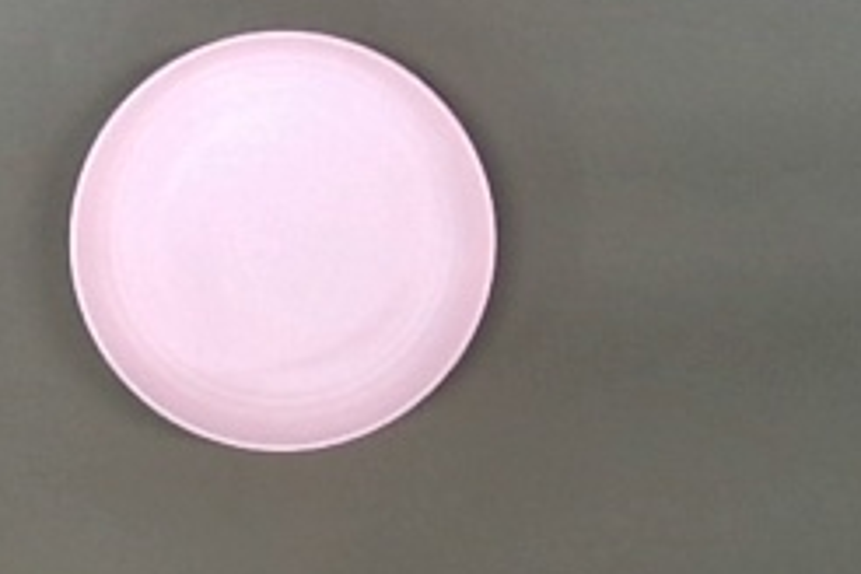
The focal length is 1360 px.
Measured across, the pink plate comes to 20.0 cm.
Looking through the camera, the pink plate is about 65.7 cm away.
